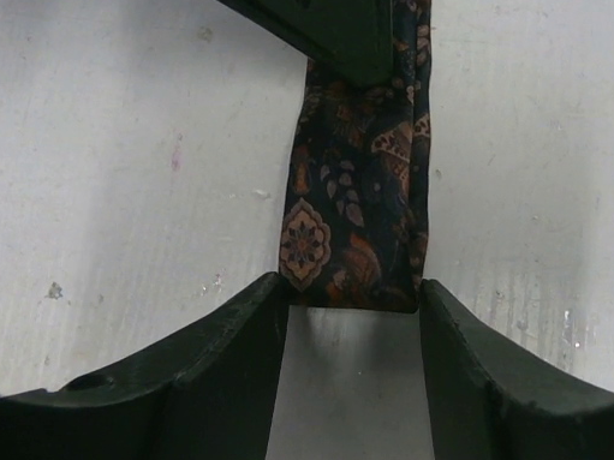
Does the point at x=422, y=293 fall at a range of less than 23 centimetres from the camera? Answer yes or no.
Yes
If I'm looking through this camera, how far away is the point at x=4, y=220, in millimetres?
Close to 173 millimetres.
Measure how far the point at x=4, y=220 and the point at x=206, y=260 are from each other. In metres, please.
Just about 0.065 metres.
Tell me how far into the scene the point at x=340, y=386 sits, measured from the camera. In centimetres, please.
Approximately 15.1 centimetres.
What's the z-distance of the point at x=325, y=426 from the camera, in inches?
Somewhere near 5.9 inches.
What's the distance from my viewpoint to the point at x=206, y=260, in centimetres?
Its depth is about 16.3 centimetres.
